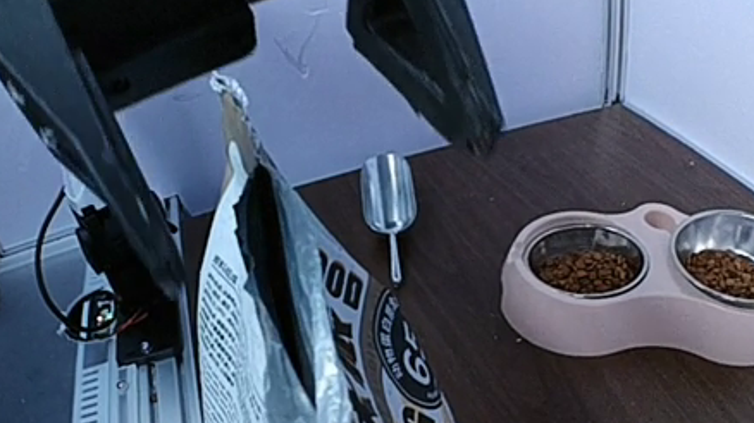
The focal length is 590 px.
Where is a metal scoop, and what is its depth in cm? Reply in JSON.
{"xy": [388, 177], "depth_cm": 64.6}
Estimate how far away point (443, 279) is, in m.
0.59
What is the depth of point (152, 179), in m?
0.78
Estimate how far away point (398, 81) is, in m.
0.16
